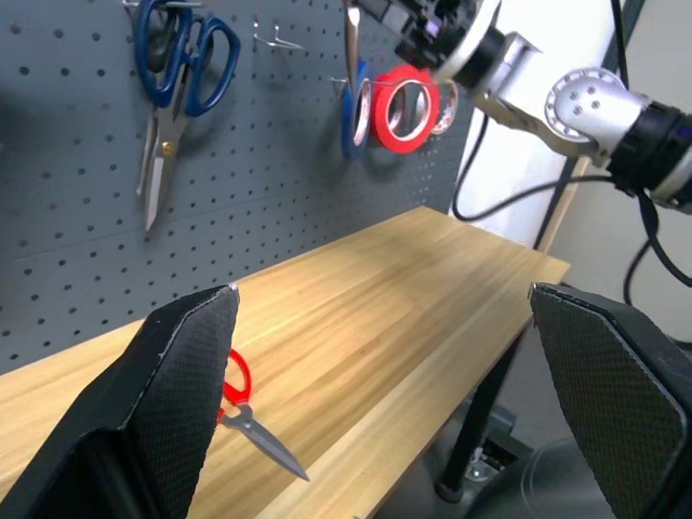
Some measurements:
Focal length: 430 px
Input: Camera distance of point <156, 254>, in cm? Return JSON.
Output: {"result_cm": 41.0}
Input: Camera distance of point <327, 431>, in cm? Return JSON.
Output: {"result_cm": 34.0}
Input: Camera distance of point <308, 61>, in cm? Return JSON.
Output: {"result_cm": 45.2}
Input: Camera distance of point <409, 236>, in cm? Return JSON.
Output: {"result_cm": 69.0}
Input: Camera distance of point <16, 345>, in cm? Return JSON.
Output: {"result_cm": 34.6}
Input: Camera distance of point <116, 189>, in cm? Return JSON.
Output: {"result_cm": 35.2}
